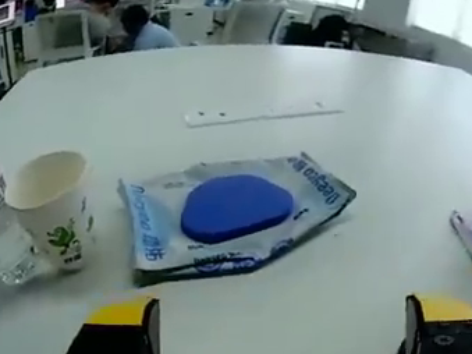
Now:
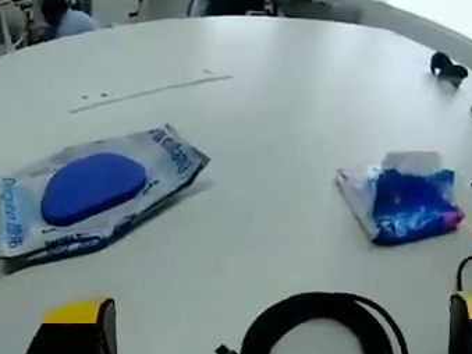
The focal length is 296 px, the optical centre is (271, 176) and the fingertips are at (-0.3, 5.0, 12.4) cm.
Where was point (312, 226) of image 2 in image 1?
[438, 261]
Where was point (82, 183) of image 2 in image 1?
[227, 202]
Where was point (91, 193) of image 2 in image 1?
[238, 213]
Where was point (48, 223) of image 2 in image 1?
[191, 239]
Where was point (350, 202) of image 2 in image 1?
[465, 242]
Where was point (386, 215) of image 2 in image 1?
out of view
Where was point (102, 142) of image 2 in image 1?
[239, 163]
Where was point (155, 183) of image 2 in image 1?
[305, 210]
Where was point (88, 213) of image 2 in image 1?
[237, 234]
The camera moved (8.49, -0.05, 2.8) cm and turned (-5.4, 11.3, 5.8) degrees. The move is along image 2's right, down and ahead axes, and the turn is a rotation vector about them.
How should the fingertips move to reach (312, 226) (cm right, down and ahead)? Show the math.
Match in image 1: (438, 261)
Lens distortion: too large to triangulate
Depth ≈ 26.7 cm
Right of the camera = (x − centre x) × depth ÷ focal length = (312 − 271) × 26.7 ÷ 296 = 3.7 cm
Down from the camera = (y − centre y) × depth ÷ focal length = (226 − 176) × 26.7 ÷ 296 = 4.5 cm
From the fingertips = (right, down, depth) − fingertips = (3.7, 4.5, 26.7) − (-0.3, 5.0, 12.4) = (4.0, -0.5, 14.3) cm
Between the fingers? no
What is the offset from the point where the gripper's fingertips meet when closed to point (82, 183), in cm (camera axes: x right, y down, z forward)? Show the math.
Match in image 1: (227, 202)
Lens distortion: too large to triangulate
Depth ≈ 23.8 cm
Right of the camera ≈ -17.8 cm
Down from the camera ≈ 0.6 cm
From the fingertips = (right, down, depth) − fingertips = (-17.8, 0.6, 23.8) − (-0.3, 5.0, 12.4) = (-17.5, -4.4, 11.4) cm
Between the fingers? no
